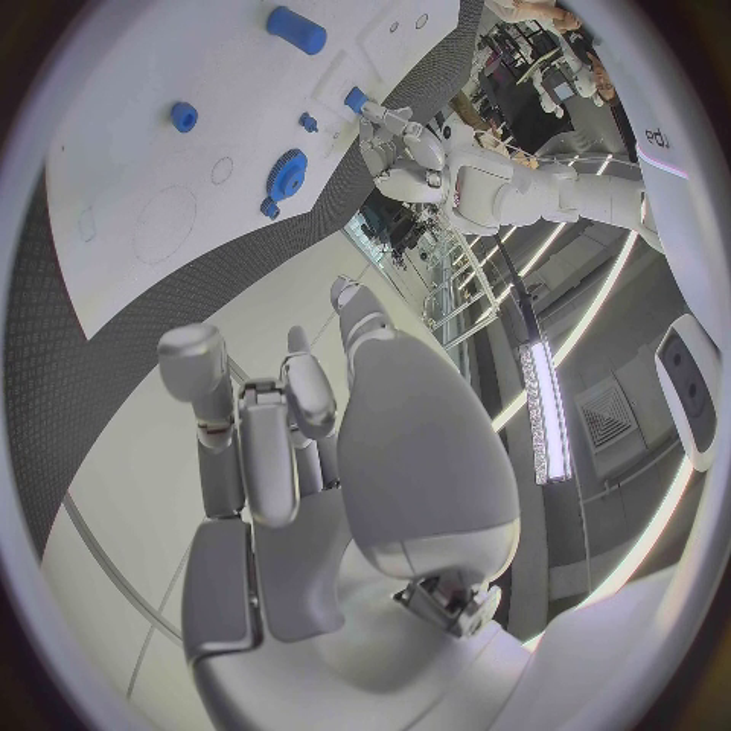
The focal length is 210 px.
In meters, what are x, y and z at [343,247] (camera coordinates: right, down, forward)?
(-0.083, -0.497, 1.013)

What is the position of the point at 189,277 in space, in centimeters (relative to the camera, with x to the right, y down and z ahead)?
(-20.4, -8.4, 18.9)

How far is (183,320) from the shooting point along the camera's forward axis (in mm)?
229

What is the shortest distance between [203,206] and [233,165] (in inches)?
1.66

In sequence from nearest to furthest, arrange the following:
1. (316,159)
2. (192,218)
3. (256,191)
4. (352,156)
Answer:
(192,218) → (256,191) → (316,159) → (352,156)

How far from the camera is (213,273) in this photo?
23.3 cm

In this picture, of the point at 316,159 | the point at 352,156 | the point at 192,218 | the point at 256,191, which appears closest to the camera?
the point at 192,218

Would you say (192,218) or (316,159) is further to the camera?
(316,159)

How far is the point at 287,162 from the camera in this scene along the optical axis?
0.602 ft

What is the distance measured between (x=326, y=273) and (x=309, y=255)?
0.104m

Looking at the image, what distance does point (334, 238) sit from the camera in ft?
3.230

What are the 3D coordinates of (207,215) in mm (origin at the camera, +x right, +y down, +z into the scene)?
(-152, -121, 152)

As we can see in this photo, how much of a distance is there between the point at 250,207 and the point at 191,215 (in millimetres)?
89

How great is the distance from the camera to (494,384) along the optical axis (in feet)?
6.622

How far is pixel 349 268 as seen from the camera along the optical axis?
3.318 ft

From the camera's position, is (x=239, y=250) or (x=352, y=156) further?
(x=352, y=156)

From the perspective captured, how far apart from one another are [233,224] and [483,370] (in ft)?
8.508

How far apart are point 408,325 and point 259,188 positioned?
1.035 meters

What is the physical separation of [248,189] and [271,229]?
12.4 centimetres

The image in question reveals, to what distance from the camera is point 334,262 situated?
3.117 feet

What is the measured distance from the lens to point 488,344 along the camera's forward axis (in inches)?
91.00

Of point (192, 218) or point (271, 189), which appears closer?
point (192, 218)

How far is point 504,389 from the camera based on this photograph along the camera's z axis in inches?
74.79
